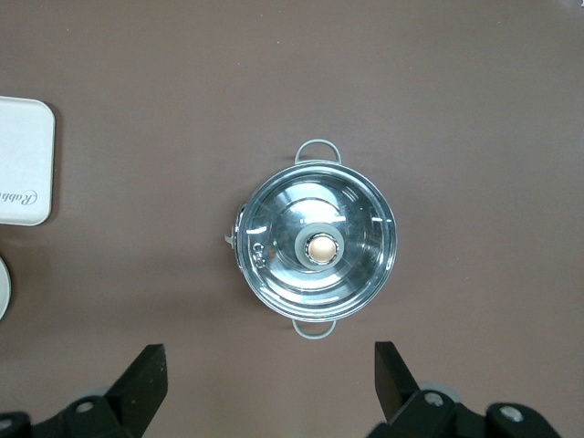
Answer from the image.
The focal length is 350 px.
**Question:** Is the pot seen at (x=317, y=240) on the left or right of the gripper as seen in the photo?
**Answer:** right

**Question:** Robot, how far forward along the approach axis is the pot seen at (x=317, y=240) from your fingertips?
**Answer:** ~31.6 cm

